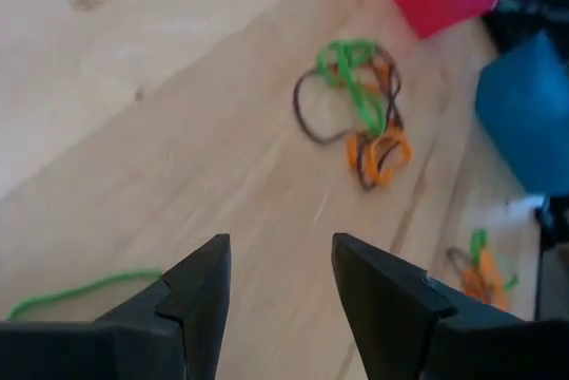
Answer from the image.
Input: In the gripper's camera frame: up or down to point at the blue basket at x=528, y=99?
Output: Up
Input: In the gripper's camera frame: up or down to point at the shallow red plastic basket at x=430, y=15?
Output: Up
Input: Operator question: is the shallow red plastic basket at x=430, y=15 to the gripper's left in this view?
Output: No
Input: Is the blue basket at x=528, y=99 rightward of where the gripper currently is?
Output: Yes
Input: Going 60cm along the direction the fingers point: short of the shallow red plastic basket at x=430, y=15 still?
Output: No
Input: The blue basket at x=528, y=99 — depth? A rough figure will do.
Output: 37cm
